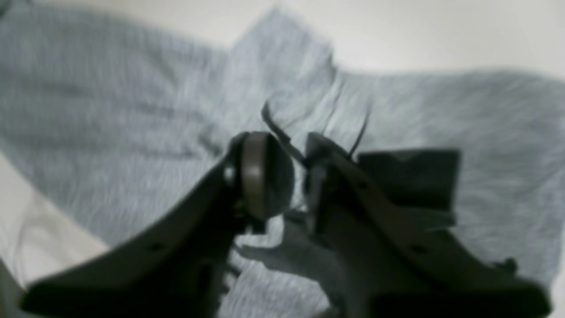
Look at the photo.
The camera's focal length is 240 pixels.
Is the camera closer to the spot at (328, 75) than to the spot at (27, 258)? yes
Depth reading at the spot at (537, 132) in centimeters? 13.5
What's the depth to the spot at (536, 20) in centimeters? 13.2
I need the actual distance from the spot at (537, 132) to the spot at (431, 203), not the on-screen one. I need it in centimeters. 7.4
